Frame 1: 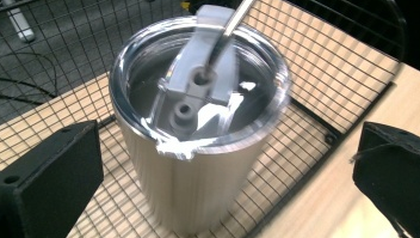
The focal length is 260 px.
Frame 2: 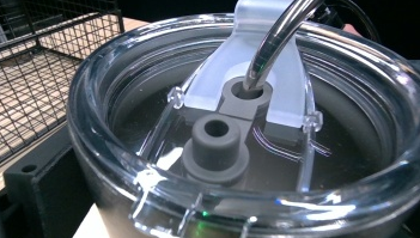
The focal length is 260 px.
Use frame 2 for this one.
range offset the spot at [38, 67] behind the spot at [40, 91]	2 inches
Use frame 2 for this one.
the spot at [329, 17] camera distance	12 inches
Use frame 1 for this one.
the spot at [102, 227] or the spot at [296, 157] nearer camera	The spot at [102, 227]
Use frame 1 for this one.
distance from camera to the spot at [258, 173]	11 inches
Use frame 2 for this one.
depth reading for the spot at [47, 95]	13 inches
